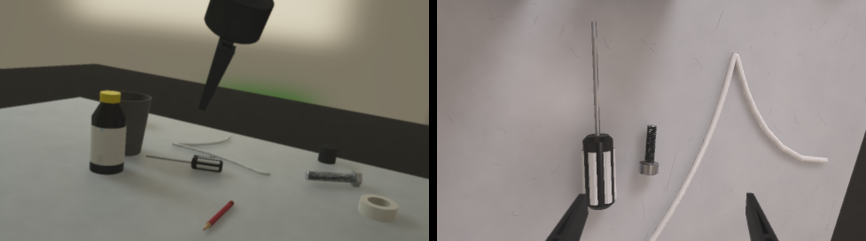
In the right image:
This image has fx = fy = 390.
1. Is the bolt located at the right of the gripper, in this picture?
nope
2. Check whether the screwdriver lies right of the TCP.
nope
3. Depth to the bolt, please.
29.5 centimetres
